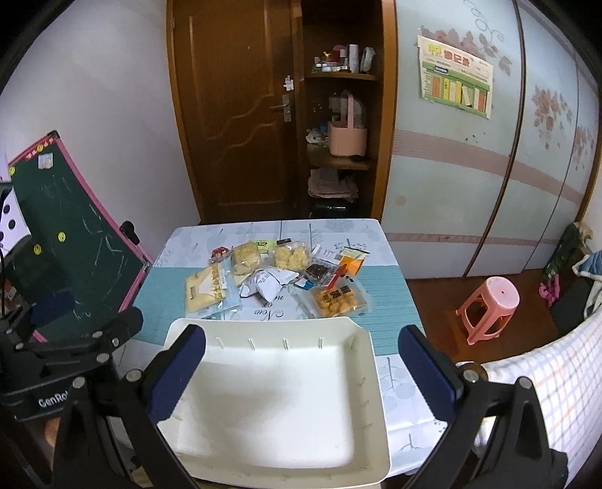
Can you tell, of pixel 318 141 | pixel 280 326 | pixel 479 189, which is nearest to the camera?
pixel 280 326

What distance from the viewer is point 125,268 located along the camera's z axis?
649 millimetres

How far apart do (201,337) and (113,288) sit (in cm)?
76.2

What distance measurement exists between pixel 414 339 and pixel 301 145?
5.019ft

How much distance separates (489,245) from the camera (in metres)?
1.123

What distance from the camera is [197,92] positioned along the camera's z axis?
3.741 ft

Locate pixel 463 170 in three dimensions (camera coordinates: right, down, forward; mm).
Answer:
(780, -421, 844)

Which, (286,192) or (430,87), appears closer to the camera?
(430,87)

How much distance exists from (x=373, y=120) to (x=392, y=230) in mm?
555

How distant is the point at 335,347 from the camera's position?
0.376 meters

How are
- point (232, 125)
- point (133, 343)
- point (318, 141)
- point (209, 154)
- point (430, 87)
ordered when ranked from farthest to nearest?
1. point (209, 154)
2. point (232, 125)
3. point (318, 141)
4. point (430, 87)
5. point (133, 343)

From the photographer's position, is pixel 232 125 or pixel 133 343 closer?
pixel 133 343

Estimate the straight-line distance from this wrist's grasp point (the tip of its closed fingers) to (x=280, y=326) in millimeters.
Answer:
223

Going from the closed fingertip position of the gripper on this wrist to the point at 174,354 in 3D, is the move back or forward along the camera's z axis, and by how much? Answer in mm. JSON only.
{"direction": "back", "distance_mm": 49}

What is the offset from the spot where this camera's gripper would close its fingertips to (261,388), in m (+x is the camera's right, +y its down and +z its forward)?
(-0.066, 0.175, 0.198)

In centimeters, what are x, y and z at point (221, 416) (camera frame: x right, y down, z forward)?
(-12.7, 25.2, 28.6)

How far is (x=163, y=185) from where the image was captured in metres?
1.254

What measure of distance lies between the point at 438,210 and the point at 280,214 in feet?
3.873

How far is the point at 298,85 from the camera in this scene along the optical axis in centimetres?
113.0

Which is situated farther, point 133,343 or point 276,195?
point 276,195

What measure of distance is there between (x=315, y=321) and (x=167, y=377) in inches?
10.86

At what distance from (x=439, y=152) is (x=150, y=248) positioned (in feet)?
5.302

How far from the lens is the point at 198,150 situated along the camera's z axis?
4.706 feet

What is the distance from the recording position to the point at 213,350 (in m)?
0.377

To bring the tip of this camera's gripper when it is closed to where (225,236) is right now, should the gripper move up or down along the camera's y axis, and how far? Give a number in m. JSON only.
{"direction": "up", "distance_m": 0.101}

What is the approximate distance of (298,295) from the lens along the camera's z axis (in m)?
0.450

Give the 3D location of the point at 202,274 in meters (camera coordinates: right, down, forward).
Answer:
(-0.229, 0.036, 0.495)
